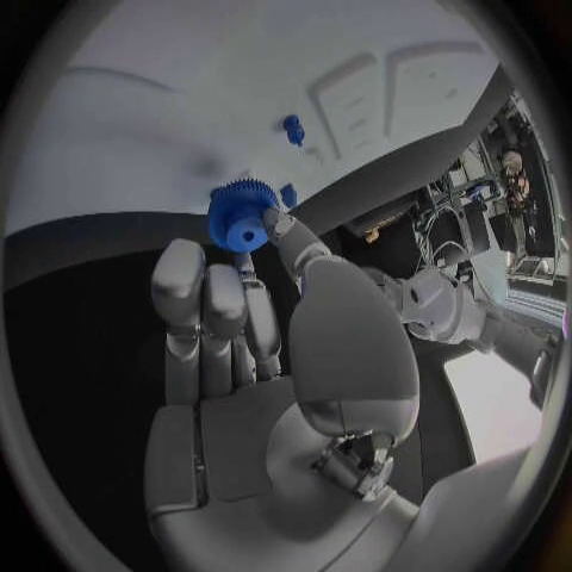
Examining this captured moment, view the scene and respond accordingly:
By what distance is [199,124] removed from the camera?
0.253 feet

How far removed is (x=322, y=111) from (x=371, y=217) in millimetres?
1333

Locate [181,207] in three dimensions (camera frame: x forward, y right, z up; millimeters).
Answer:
(148, -108, 68)

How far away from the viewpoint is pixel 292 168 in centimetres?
16.8

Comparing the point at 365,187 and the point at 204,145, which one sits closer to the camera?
the point at 204,145

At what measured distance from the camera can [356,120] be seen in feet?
0.35

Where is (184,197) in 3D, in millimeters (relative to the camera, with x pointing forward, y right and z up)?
(135, -97, 71)

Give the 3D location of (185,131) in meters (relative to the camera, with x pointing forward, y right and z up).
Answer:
(0.076, -0.063, 0.082)

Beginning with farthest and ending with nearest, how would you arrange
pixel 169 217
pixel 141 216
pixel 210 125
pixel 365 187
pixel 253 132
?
pixel 365 187, pixel 169 217, pixel 141 216, pixel 253 132, pixel 210 125

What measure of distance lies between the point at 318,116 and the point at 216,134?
0.08m

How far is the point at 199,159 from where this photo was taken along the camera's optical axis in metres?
0.10

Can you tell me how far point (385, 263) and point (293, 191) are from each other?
112.95 inches

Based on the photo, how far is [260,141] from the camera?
0.374 ft

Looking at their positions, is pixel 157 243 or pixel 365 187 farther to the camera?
pixel 365 187

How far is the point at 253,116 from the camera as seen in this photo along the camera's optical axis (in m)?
0.09

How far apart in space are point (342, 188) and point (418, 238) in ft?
6.53

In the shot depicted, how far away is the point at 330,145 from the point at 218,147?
4.60 inches

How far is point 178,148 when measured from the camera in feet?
0.28

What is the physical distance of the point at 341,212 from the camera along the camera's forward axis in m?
0.45

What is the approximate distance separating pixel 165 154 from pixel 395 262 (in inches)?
119.76

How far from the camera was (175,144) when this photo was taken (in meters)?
0.08

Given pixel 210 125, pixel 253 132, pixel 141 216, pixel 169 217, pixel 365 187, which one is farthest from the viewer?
pixel 365 187

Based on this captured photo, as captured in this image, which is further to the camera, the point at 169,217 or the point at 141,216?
the point at 169,217
